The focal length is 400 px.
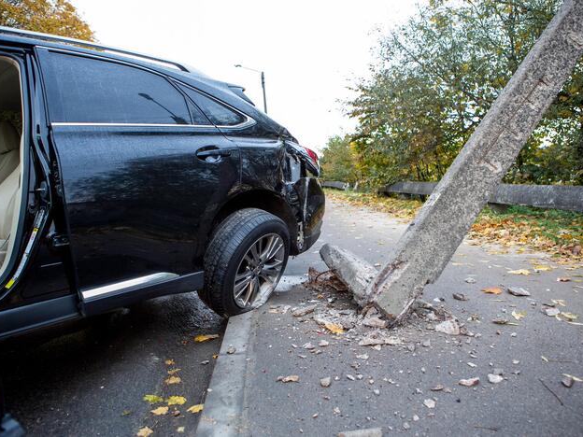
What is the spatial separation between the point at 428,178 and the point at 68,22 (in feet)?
54.7

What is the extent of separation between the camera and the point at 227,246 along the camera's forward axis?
9.28ft

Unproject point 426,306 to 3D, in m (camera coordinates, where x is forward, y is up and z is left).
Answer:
(2.99, -0.67, -1.03)

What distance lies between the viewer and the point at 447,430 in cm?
177

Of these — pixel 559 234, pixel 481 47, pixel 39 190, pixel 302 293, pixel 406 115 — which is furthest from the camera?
pixel 406 115

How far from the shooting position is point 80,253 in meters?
2.17

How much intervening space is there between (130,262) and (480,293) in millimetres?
2833

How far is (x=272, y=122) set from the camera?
11.1ft

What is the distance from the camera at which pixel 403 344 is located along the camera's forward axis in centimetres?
249

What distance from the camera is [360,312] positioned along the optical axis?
9.30ft

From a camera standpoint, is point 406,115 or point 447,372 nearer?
point 447,372

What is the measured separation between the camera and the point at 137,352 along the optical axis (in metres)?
2.81

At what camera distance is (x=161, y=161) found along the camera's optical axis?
2487 millimetres

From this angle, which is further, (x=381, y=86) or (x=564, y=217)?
(x=381, y=86)

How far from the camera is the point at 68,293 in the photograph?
2195 mm

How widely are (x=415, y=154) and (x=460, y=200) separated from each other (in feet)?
29.8

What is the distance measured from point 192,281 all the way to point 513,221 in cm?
620

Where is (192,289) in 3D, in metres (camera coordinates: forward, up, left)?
(2.75, -0.49, 0.68)

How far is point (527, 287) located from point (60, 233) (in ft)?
12.1

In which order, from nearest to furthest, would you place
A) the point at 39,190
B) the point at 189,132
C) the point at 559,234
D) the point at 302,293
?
the point at 39,190, the point at 189,132, the point at 302,293, the point at 559,234

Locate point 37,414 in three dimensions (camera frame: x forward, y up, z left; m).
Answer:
(2.17, -1.05, 1.36)

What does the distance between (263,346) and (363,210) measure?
9.03m

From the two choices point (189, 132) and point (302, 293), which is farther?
point (302, 293)
